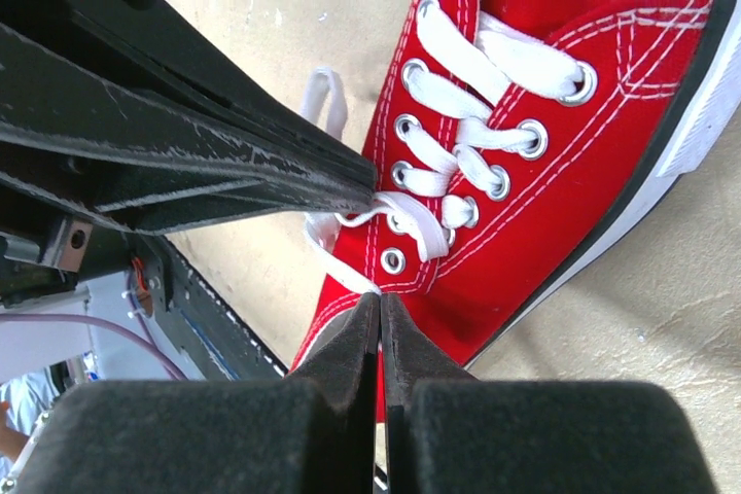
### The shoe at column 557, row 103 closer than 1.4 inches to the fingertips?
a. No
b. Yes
a

